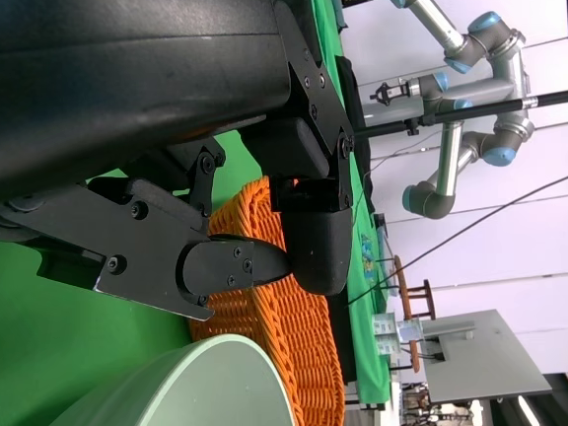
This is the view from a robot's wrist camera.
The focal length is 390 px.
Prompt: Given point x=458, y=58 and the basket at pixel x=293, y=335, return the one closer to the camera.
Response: I'd say the basket at pixel x=293, y=335.

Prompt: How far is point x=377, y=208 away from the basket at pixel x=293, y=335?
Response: Best guess: 1.62 m.

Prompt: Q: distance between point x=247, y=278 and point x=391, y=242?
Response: About 1.99 m apart.

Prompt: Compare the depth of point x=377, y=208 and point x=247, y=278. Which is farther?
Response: point x=377, y=208

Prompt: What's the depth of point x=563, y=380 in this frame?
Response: It's roughly 4.43 m from the lens.

